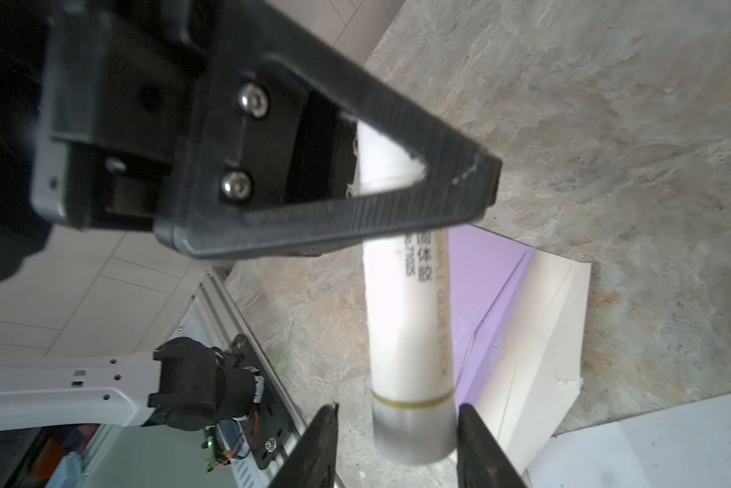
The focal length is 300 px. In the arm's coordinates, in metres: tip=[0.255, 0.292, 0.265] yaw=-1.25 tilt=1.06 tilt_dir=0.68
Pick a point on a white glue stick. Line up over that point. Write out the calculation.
White glue stick: pixel (407, 332)
Where the gripper would land: (385, 423)
Offset right in the image ≈ 0.017 m
Offset up in the image ≈ 0.021 m
Image right, in the arm's axes = (cos(yaw), sin(yaw)) = (cos(-1.25), sin(-1.25)) = (0.315, -0.949)
Image up, in the arm's axes = (-sin(yaw), cos(yaw)) = (0.949, 0.315)
Move = offset right · image right + offset up · image up = 0.017 · (0.315, -0.949) + 0.021 · (0.949, 0.315) = (0.025, -0.010) m
Target = tip + move = (0.255, 0.292) + (0.025, -0.010) = (0.280, 0.282) m
Distance to move = √(0.025² + (-0.010)²) = 0.027 m
Lined up before moving (within 0.02 m)? 0.027 ≥ 0.02, so no
